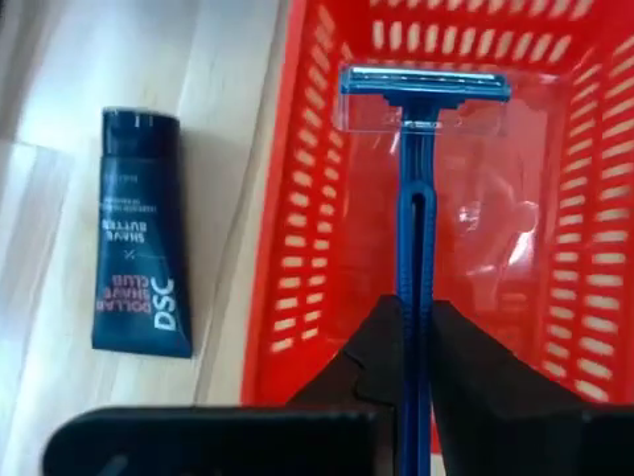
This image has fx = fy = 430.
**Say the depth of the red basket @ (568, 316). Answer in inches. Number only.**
6.2

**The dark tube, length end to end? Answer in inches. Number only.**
3.9

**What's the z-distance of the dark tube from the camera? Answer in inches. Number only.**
7.0

